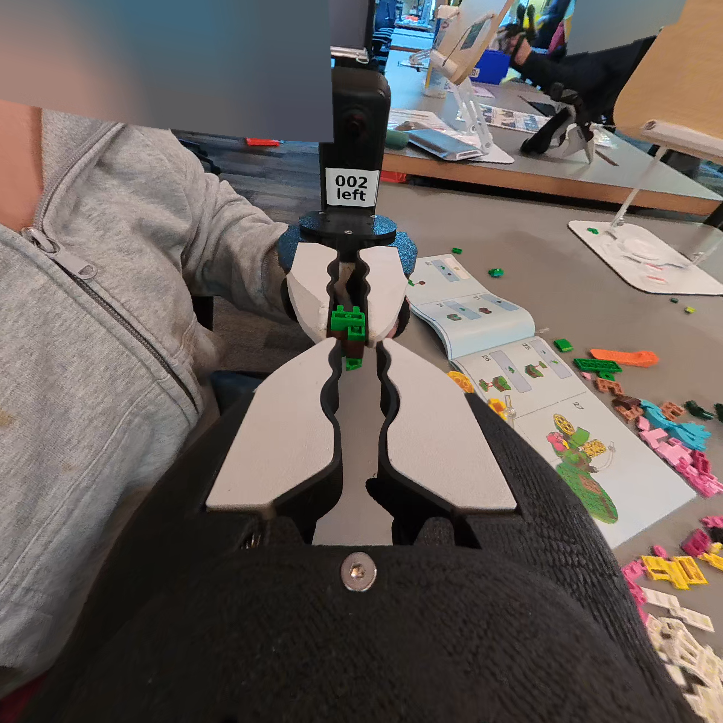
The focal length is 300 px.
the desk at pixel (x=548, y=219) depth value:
60.0 cm.
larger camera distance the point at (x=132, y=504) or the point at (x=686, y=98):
The point at (x=686, y=98).
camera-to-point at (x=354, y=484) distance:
23.8 cm.
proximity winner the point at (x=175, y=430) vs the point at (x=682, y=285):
The point at (x=175, y=430).
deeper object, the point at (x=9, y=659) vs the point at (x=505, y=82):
The point at (x=505, y=82).
